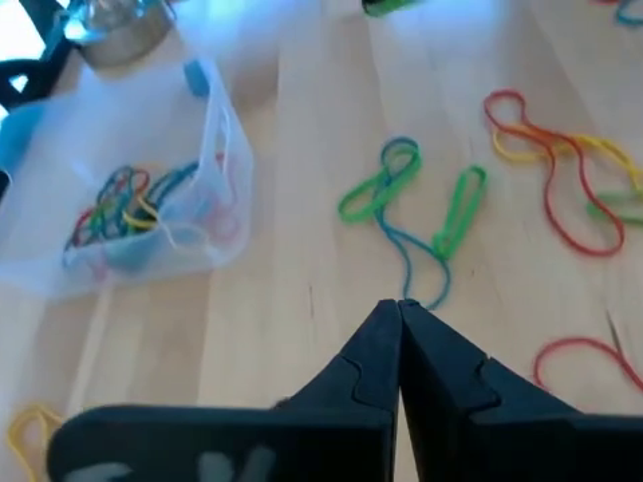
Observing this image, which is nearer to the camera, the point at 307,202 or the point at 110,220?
the point at 307,202

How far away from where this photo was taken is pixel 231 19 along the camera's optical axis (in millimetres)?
512

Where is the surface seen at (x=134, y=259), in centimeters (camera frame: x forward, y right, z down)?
(29.9, -12.6, 1.2)

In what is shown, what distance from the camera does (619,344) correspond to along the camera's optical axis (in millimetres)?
212

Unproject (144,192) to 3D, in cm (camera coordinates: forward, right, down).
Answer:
(37.6, -15.0, -4.2)

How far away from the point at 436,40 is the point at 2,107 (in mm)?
511

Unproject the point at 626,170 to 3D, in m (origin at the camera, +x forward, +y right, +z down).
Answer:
(0.263, 0.193, -0.045)

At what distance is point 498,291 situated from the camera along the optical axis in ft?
0.806

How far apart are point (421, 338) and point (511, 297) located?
0.604 ft

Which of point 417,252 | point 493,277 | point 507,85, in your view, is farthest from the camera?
point 507,85

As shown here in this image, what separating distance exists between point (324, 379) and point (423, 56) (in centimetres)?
37.4

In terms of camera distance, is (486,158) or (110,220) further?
(110,220)

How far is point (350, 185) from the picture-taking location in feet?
1.056

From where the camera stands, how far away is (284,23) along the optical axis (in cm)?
47.3

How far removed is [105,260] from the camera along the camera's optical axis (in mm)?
296

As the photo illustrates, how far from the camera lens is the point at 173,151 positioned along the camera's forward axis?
40.3 centimetres

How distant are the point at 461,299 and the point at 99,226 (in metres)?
0.287

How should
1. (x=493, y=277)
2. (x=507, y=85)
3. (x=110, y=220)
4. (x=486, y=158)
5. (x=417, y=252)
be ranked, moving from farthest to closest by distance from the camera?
1. (x=110, y=220)
2. (x=507, y=85)
3. (x=486, y=158)
4. (x=417, y=252)
5. (x=493, y=277)

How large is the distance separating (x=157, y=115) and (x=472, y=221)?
0.331 metres

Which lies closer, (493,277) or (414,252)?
(493,277)

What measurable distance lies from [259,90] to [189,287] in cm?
21.0

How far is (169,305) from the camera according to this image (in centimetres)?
31.0

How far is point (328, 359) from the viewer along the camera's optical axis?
0.254 m
